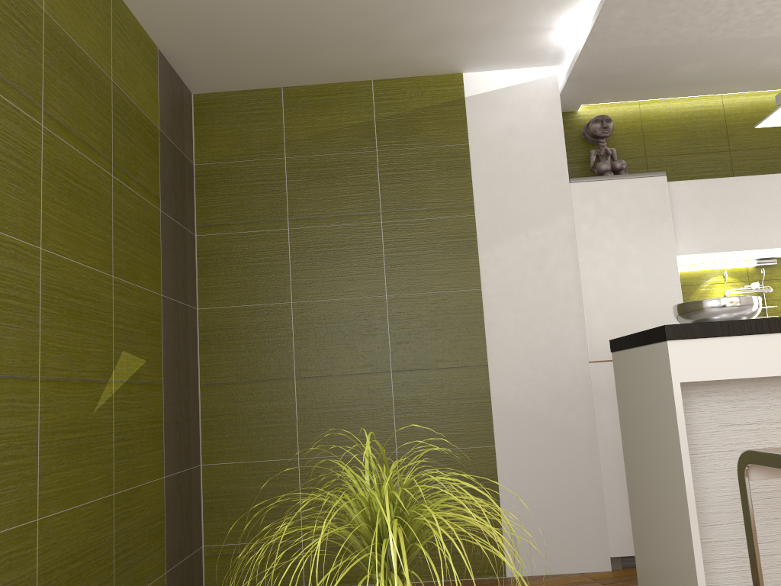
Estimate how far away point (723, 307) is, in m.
2.565
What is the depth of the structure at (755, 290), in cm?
403.7
